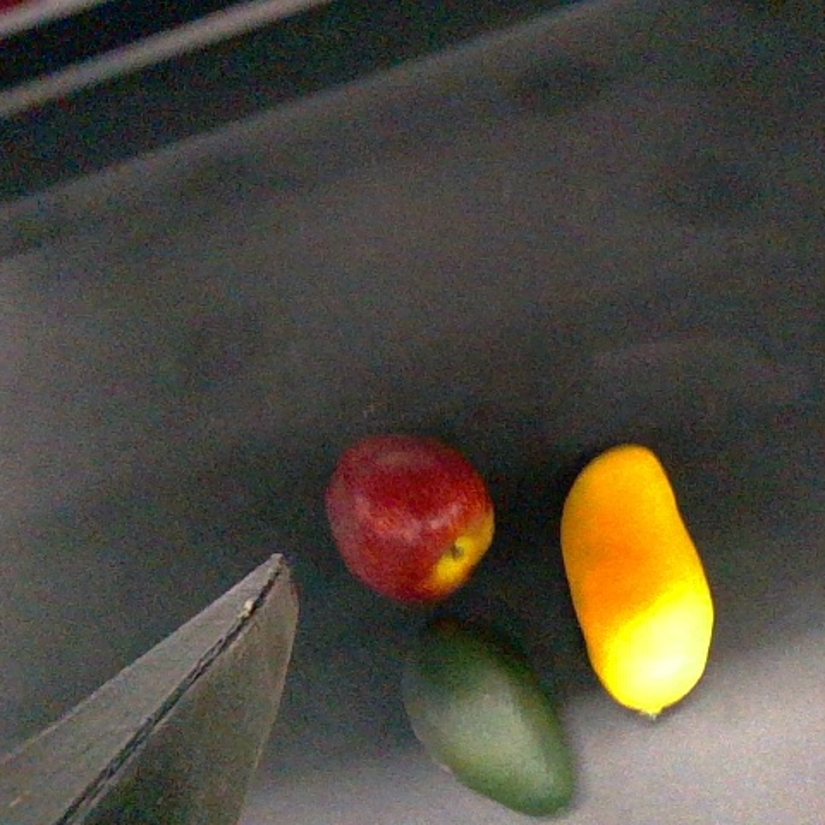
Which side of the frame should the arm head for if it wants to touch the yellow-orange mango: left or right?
right
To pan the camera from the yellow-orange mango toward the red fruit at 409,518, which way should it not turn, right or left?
right
